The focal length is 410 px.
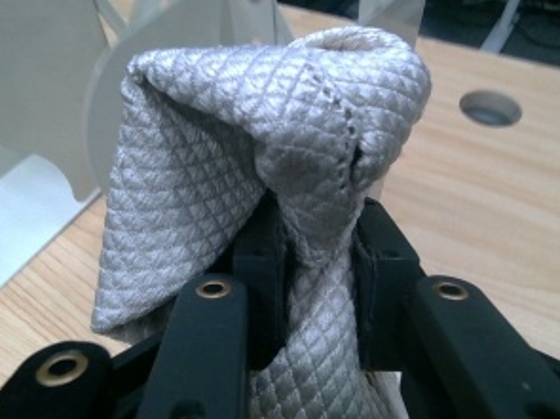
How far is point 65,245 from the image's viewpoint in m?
0.278

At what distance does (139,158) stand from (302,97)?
0.115 feet

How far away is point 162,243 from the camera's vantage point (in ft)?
0.273

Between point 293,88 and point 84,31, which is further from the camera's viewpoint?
point 84,31

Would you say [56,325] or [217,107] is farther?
[56,325]

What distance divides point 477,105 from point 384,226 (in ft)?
1.058

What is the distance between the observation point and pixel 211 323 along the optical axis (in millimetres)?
64

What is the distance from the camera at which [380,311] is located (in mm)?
79

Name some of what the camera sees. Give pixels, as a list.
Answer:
- grey quilted cloth (253, 127)

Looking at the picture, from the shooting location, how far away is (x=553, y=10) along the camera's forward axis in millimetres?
1780

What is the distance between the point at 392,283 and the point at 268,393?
3.0cm

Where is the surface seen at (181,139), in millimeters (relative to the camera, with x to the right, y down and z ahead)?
(-19, -14, 80)

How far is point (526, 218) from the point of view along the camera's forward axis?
0.278 metres

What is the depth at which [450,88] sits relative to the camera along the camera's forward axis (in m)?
0.371

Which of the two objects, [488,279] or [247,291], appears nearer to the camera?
[247,291]

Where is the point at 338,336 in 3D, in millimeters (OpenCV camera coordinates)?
(11, 24, 79)

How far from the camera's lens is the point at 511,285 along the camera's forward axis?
0.248m
